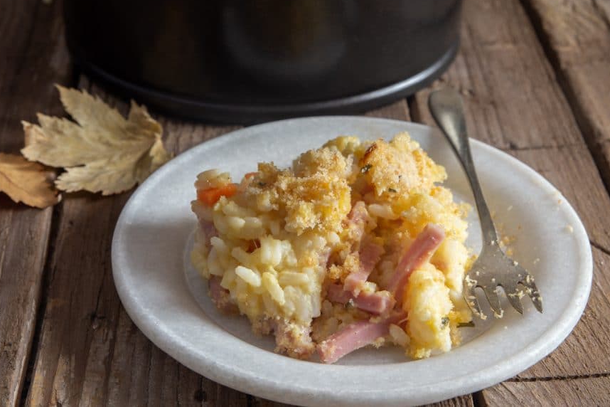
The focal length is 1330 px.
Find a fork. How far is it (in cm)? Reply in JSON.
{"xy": [492, 252], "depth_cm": 60.5}
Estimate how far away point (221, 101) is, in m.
0.751
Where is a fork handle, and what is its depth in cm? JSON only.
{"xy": [461, 146], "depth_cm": 67.8}
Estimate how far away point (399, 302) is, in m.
0.567
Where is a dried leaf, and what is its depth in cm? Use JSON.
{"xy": [96, 144], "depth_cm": 72.3}
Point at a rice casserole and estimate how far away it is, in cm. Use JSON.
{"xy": [338, 249], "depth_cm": 57.6}
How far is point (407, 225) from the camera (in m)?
0.585
